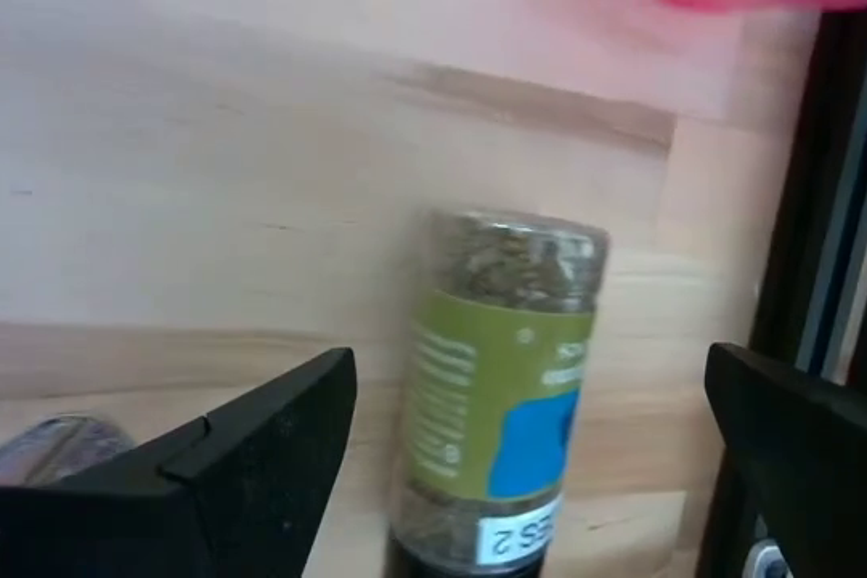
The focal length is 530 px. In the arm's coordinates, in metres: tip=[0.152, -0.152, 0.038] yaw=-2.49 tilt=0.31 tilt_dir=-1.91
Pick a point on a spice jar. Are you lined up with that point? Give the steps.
Spice jar: at (498, 386)
Spot straight below the gripper: (529, 357)
Error right in the picture ~ -0.008 m
Error up in the picture ~ -0.007 m
Picture right, in the arm's axes = (cos(yaw), sin(yaw)) = (cos(-2.49), sin(-2.49)) = (-0.795, -0.606)
Picture up, in the arm's axes = (-sin(yaw), cos(yaw)) = (0.606, -0.795)
Move = error right * picture right + error up * picture up = -0.008 * (-0.795, -0.606) + (-0.007) * (0.606, -0.795) = (0.002, 0.010) m
New position = tip + move = (0.152, -0.152) + (0.002, 0.010) = (0.154, -0.142) m
Length of the move = sqrt(0.002**2 + 0.010**2) = 0.010 m
Lined up (within 0.02 m)? 0.010 < 0.02, so yes
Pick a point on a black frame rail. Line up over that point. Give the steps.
Black frame rail: at (851, 241)
Spot straight below the gripper: (529, 357)
Error right in the picture ~ 0.121 m
Error up in the picture ~ 0.021 m
Picture right, in the arm's axes = (cos(yaw), sin(yaw)) = (cos(-2.49), sin(-2.49)) = (-0.795, -0.606)
Picture up, in the arm's axes = (-sin(yaw), cos(yaw)) = (0.606, -0.795)
Move = error right * picture right + error up * picture up = 0.121 * (-0.795, -0.606) + 0.021 * (0.606, -0.795) = (-0.083, -0.090) m
New position = tip + move = (0.152, -0.152) + (-0.083, -0.090) = (0.069, -0.242) m
Length of the move = sqrt((-0.083)**2 + (-0.090)**2) = 0.122 m
Lined up to begin with (within 0.02 m)? 0.122 >= 0.02, so no
